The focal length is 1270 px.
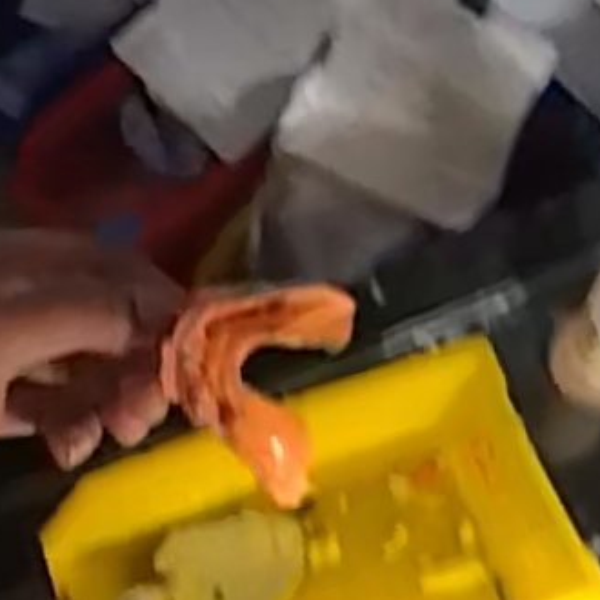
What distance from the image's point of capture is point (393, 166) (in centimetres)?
62.9

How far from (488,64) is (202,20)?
16.9 cm

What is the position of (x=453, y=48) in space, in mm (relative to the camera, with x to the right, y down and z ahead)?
(75, -123, 614)

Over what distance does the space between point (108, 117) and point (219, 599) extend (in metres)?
0.314

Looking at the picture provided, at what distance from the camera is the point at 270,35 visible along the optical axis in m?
0.665

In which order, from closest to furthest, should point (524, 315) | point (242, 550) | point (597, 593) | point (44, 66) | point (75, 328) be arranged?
1. point (75, 328)
2. point (597, 593)
3. point (242, 550)
4. point (524, 315)
5. point (44, 66)

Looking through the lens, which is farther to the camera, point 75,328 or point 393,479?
point 393,479

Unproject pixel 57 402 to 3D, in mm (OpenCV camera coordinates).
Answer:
(-80, 34, 421)

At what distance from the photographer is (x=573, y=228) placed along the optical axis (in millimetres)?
573

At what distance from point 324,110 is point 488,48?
92 mm

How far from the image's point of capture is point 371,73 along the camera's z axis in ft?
2.081

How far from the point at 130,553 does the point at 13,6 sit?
428mm

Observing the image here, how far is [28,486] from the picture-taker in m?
0.505

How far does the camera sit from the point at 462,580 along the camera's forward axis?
49.2cm

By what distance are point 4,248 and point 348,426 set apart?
14.8 centimetres

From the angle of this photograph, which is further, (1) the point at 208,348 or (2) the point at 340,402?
(2) the point at 340,402

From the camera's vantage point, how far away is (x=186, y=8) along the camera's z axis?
0.696 m

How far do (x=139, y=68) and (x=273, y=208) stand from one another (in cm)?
11.5

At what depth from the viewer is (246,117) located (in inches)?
26.80

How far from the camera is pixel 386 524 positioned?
50.1 centimetres

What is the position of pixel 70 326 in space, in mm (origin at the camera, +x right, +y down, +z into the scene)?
(-65, 7, 356)

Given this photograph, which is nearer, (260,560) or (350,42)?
(260,560)

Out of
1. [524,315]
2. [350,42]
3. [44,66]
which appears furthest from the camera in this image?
[44,66]
